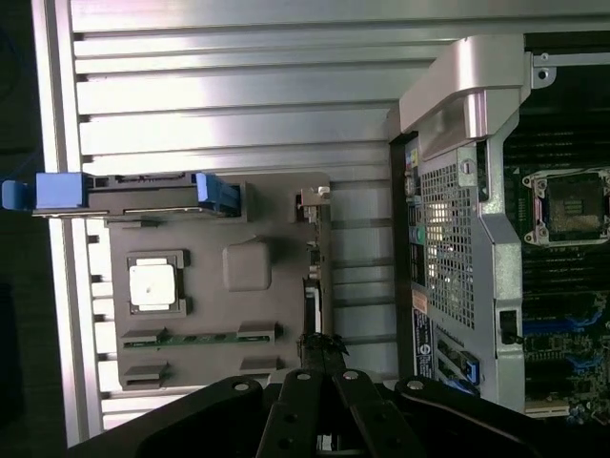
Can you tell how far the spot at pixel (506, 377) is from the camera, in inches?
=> 8.5 in
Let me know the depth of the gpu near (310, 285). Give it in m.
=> 0.305 m
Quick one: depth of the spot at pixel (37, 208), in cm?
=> 21.4 cm
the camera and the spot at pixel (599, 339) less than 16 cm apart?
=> nope
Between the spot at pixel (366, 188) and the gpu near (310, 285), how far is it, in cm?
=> 12.9 cm
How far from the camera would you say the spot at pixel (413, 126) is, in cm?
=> 30.0 cm
